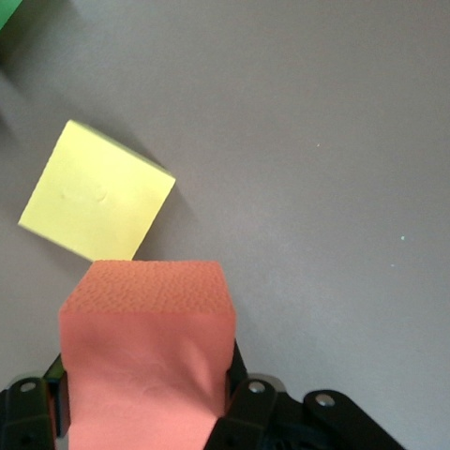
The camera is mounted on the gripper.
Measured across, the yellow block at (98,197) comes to 2.4 in.
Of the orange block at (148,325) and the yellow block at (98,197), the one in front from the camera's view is the orange block.
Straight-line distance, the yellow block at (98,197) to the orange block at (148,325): 3.5 in.
